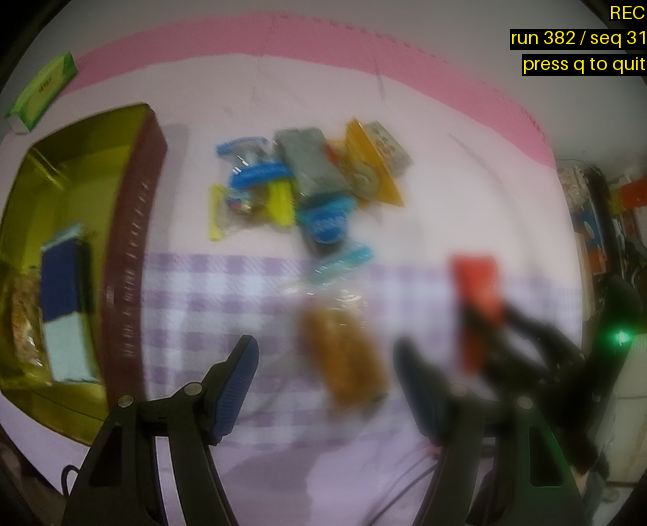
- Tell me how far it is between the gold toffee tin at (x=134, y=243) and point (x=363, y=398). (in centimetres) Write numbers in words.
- Eighteen centimetres.
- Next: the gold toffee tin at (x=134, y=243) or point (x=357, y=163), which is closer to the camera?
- The gold toffee tin at (x=134, y=243).
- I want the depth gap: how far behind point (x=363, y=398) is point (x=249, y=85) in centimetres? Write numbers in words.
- Three centimetres.
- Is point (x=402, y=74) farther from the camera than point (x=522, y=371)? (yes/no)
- Yes.
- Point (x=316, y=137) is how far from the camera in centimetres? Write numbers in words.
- Sixteen centimetres.
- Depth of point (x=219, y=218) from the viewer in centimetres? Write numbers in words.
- Sixteen centimetres.
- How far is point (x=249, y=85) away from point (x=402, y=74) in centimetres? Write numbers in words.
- Twenty-one centimetres.
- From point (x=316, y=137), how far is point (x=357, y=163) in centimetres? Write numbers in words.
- Four centimetres.
